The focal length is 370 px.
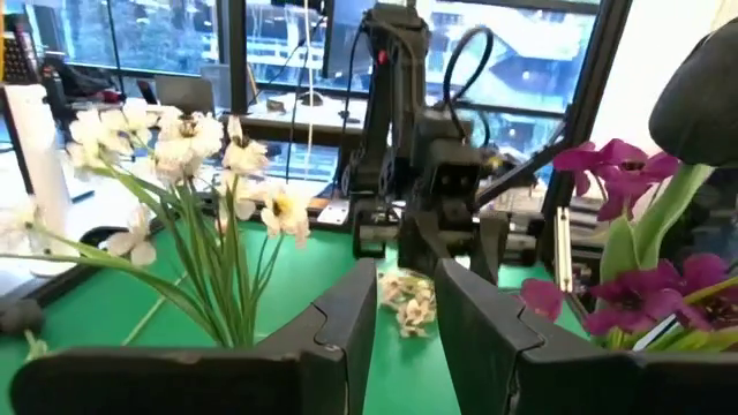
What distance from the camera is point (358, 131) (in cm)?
103.7

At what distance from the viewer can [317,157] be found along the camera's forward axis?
1103mm

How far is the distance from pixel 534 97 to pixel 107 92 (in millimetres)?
3379

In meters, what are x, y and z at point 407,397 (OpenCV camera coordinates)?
(0.038, 0.199, 0.399)

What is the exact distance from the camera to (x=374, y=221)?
1.167 ft

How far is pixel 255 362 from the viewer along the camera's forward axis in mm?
35

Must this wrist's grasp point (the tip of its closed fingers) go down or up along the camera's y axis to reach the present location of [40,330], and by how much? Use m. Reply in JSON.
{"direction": "down", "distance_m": 0.120}

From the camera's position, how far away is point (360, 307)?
0.07 metres

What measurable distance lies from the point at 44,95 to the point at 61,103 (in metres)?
0.20

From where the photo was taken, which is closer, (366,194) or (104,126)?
(104,126)

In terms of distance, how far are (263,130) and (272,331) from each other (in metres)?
0.74

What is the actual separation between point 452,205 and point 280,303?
29.8 cm

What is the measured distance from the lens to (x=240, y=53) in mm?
1058

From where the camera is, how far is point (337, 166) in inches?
43.26

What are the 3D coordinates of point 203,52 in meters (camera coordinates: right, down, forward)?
(-1.476, -1.389, 3.246)

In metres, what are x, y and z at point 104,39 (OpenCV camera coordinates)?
(-2.362, -1.512, 3.259)

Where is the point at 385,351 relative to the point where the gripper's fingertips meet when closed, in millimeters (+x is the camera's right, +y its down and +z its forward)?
(6, 153, 350)

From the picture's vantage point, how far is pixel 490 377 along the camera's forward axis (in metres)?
0.07

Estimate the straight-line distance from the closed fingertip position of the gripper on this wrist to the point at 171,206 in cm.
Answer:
18.3

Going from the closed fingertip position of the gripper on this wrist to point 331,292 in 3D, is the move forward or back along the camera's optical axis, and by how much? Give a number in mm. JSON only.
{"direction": "back", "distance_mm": 28}

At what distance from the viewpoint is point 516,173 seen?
2.265 ft

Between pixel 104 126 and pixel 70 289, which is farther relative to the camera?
pixel 70 289

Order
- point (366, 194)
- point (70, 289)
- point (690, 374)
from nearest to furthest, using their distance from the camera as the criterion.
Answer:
point (690, 374)
point (70, 289)
point (366, 194)

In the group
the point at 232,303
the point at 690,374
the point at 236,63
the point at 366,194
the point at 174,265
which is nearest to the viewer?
the point at 690,374

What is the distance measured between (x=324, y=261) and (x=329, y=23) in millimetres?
647

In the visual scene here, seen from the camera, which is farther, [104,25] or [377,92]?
[104,25]

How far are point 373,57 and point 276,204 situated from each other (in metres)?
0.43
